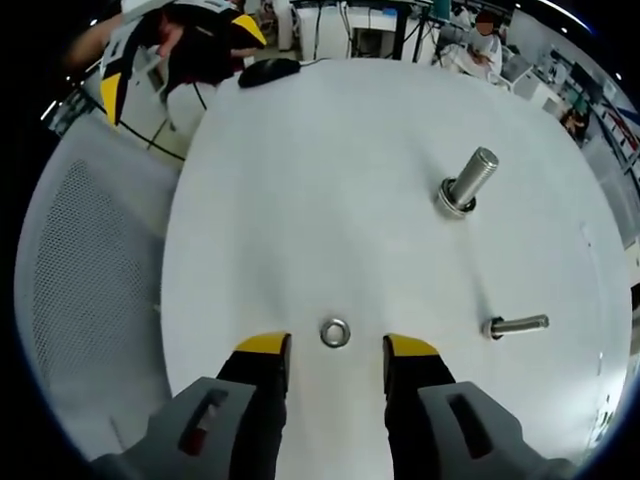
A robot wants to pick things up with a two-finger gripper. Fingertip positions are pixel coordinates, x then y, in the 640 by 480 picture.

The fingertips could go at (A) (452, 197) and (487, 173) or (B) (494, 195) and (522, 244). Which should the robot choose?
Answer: A

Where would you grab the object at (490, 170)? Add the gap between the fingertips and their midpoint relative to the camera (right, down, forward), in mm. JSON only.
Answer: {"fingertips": [[454, 160], [487, 204]], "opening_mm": 44, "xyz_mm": [109, -48, 129]}

